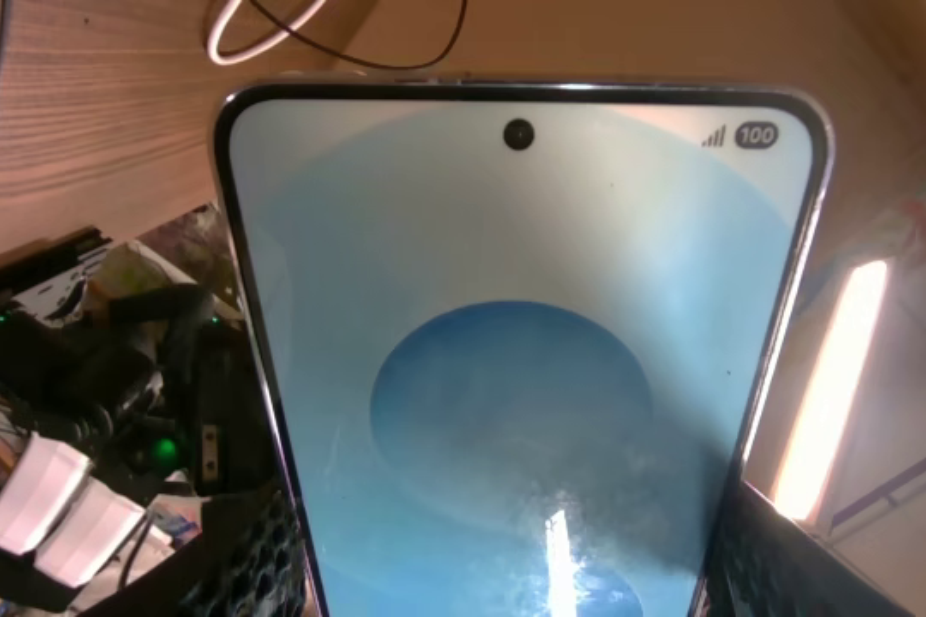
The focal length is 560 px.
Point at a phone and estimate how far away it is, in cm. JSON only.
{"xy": [522, 242], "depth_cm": 6.8}
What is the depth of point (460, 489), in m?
0.086
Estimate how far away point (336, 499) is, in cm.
8.8
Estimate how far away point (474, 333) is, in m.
0.074
